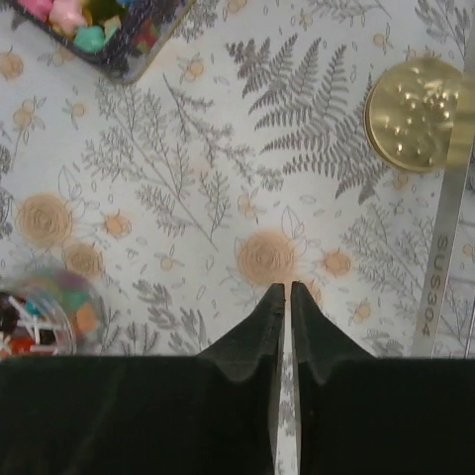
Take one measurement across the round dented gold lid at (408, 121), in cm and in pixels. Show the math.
Actual size ≈ 8.4 cm
Opposite edges: (400, 168), (419, 58)
Size in the image = √((419 - 400)² + (168 - 58)²) = 112 px
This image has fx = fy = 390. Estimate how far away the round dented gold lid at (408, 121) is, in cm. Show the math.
Distance = focal length · actual size / size in the image = 390 · 8.4 / 112 = 29.2 cm
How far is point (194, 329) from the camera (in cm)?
30.8
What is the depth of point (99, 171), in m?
0.293
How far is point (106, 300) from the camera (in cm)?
30.3
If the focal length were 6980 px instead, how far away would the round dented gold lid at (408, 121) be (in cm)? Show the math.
Distance = focal length · actual size / size in the image = 6980 · 8.4 / 112 = 523.5 cm
